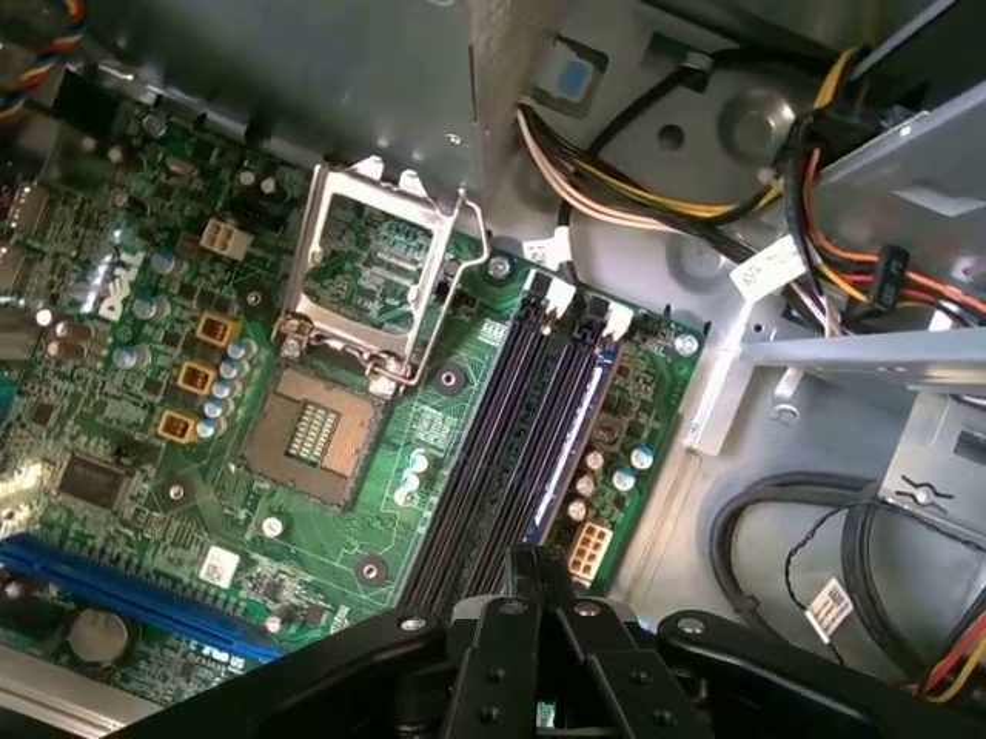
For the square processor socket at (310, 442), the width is 40 mm.
